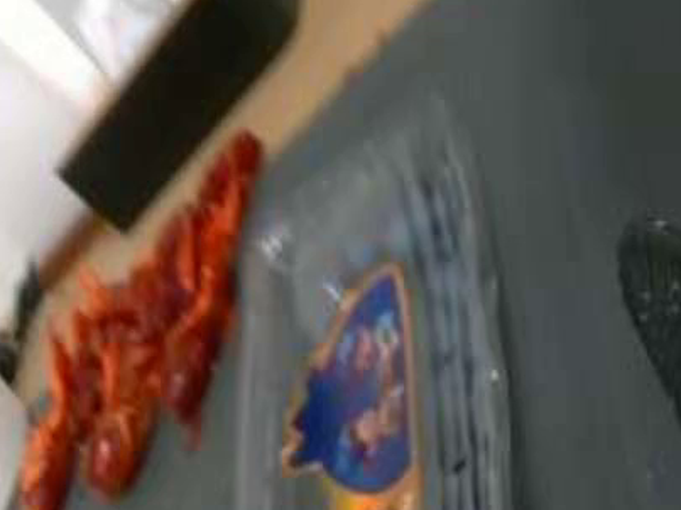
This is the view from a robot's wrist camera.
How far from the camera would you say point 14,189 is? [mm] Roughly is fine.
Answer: 805 mm
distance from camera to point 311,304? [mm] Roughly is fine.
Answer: 414 mm
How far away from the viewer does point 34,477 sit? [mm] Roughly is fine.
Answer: 516 mm
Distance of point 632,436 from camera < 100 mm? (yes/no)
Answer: no
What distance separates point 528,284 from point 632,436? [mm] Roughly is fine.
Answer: 68 mm
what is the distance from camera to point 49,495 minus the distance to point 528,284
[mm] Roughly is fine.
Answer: 211 mm
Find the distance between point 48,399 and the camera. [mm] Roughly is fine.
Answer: 663 mm
